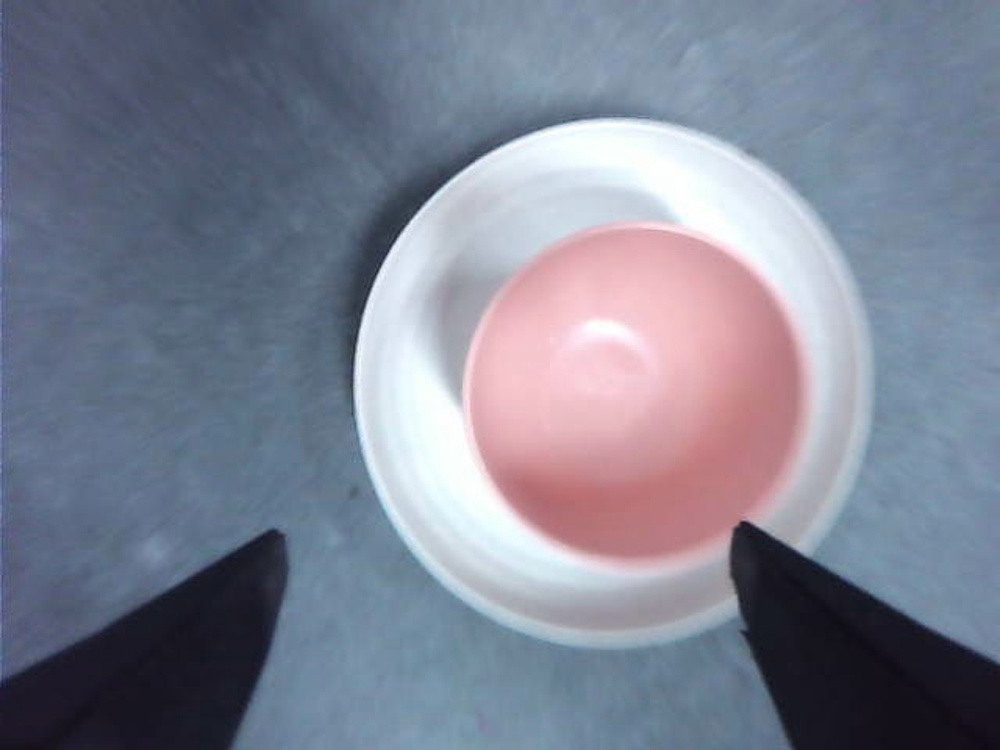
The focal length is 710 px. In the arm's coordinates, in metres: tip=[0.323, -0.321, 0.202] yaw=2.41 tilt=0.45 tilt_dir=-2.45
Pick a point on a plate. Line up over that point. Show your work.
Plate: pixel (567, 178)
Where the gripper would land: (491, 493)
Error right in the image ≈ 0.033 m
Error up in the image ≈ 0.122 m
Image right, in the arm's axes = (cos(yaw), sin(yaw)) = (cos(2.41), sin(2.41)) = (-0.744, 0.668)
Image up, in the arm's axes = (-sin(yaw), cos(yaw)) = (-0.668, -0.744)
Move = error right × image right + error up × image up = 0.033 × (-0.744, 0.668) + 0.122 × (-0.668, -0.744) = (-0.106, -0.069) m
Target = tip + move = (0.323, -0.321) + (-0.106, -0.069) = (0.217, -0.390) m
Distance to move = √((-0.106)² + (-0.069)²) = 0.126 m
Lined up already (within 0.02 m)? 0.126 ≥ 0.02, so no
